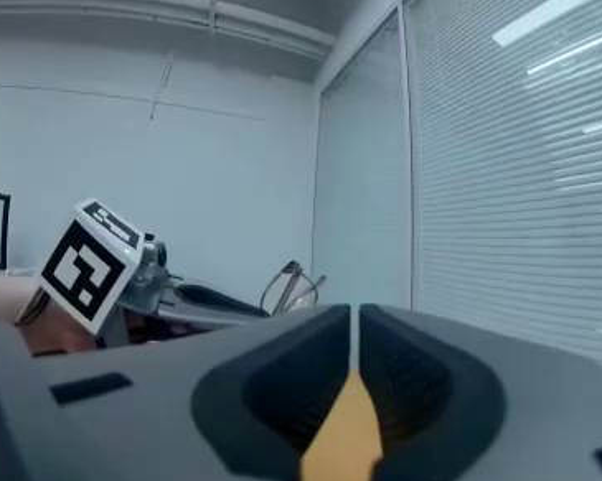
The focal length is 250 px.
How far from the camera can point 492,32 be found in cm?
44.3

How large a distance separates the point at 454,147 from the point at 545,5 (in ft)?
1.724

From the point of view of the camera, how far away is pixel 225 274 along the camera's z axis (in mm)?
1923

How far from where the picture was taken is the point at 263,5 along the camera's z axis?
67.49 inches

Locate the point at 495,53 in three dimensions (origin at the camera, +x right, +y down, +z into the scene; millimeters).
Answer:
(570, -539, 455)

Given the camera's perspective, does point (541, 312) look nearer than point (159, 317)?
No

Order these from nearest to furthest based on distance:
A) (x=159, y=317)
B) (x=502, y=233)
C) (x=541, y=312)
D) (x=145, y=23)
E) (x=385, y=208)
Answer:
(x=159, y=317), (x=541, y=312), (x=502, y=233), (x=385, y=208), (x=145, y=23)

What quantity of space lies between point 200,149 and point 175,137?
228 millimetres

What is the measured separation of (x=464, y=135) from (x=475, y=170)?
0.421 feet

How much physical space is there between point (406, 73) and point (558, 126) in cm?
69.8

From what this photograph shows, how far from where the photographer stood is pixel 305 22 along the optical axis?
1.829 m

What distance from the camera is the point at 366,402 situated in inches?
28.09

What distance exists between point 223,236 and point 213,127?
0.878 metres

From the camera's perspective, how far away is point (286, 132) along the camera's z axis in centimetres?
199.5

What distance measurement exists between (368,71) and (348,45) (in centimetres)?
43.0

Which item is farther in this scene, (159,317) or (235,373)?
(159,317)

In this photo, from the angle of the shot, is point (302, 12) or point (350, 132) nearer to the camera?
point (350, 132)

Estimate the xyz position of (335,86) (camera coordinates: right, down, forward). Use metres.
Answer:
(0.226, -1.133, 1.592)

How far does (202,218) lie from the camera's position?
1884 mm

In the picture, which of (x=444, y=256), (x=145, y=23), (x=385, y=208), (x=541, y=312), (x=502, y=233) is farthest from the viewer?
(x=145, y=23)

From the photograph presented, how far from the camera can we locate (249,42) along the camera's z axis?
191.7 centimetres

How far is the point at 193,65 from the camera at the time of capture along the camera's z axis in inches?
71.33

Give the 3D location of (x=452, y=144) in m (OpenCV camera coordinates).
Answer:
(0.498, -0.305, 0.676)
